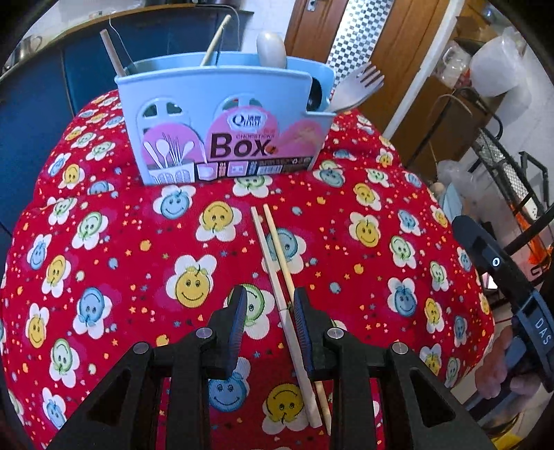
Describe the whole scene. A table is covered with a red cloth printed with smiling flowers, and a light blue box holding utensils stands on it. Two thin sticks lie on the cloth in front of the box, with dark gripper fingers at the bottom of the view. A hand holds a dark device at the right edge.
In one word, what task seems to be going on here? Tidying
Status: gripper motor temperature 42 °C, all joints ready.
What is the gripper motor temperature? 42 °C
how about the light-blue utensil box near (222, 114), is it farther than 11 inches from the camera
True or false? false
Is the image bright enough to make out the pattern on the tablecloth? Yes, bright and clear
